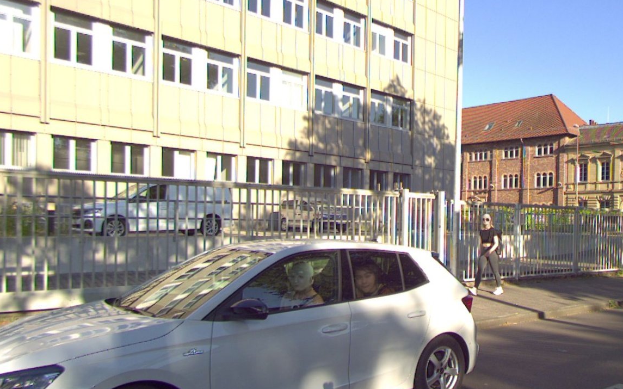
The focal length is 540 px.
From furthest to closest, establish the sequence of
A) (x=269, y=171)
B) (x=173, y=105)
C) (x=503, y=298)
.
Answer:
(x=269, y=171) > (x=173, y=105) > (x=503, y=298)

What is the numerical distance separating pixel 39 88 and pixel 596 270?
22.8 metres

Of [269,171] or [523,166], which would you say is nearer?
[269,171]

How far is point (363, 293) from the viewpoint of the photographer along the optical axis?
4814 millimetres

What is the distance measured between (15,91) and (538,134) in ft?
175

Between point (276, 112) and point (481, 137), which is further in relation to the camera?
point (481, 137)

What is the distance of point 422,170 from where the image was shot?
3965 cm

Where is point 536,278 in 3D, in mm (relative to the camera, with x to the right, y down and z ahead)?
(5662, 2036, 12933)

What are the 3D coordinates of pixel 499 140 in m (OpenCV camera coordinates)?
(23.39, -6.51, 65.19)

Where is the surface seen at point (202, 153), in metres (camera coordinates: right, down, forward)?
(-5.49, -1.98, 29.15)

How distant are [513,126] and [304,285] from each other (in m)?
66.0

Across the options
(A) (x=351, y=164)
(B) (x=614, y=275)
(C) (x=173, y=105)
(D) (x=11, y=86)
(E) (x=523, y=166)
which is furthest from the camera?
(E) (x=523, y=166)

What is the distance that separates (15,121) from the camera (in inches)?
956

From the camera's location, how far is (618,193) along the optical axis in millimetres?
52991

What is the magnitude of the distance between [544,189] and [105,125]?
49498 mm

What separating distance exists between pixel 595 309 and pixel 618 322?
1.53 m

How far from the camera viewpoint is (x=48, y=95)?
82.4ft

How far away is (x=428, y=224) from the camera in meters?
11.9

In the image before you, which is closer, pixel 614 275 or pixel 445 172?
pixel 614 275

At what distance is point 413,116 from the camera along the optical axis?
3907 centimetres

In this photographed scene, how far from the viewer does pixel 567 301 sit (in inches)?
389

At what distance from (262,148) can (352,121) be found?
721cm

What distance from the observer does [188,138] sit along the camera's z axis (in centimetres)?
2872
